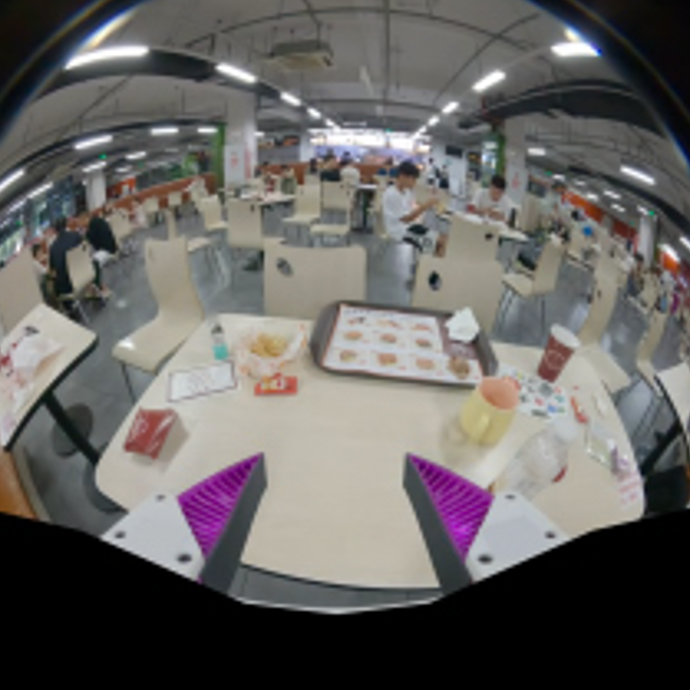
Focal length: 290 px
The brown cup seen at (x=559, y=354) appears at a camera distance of 21.4 inches.
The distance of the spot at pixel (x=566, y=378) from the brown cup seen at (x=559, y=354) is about 5.1 inches.
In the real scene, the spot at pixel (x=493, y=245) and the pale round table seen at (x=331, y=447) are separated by 71.4 inches, point to point.
